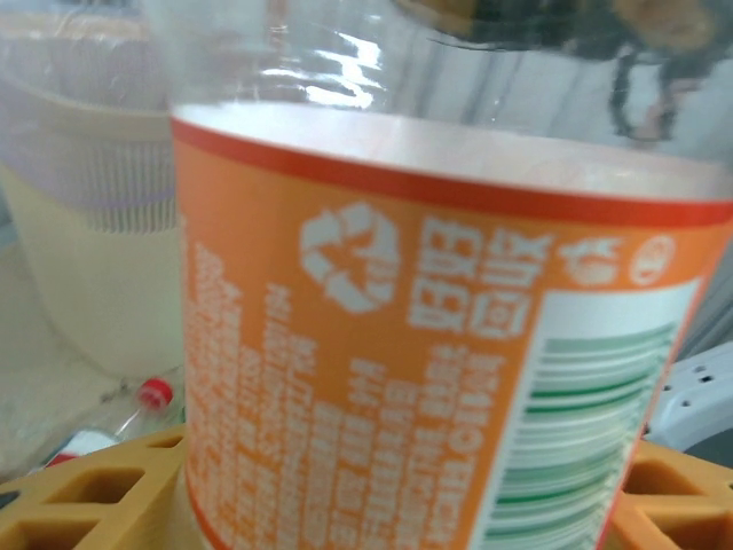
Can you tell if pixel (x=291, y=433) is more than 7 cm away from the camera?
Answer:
No
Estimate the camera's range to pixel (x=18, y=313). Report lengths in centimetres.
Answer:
About 50.5 cm
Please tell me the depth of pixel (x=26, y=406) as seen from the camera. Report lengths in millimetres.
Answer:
About 424 mm
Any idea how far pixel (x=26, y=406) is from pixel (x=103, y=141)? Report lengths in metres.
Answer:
About 0.290 m
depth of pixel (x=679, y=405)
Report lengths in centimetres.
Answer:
About 36.4 cm
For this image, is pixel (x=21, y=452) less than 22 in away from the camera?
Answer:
Yes
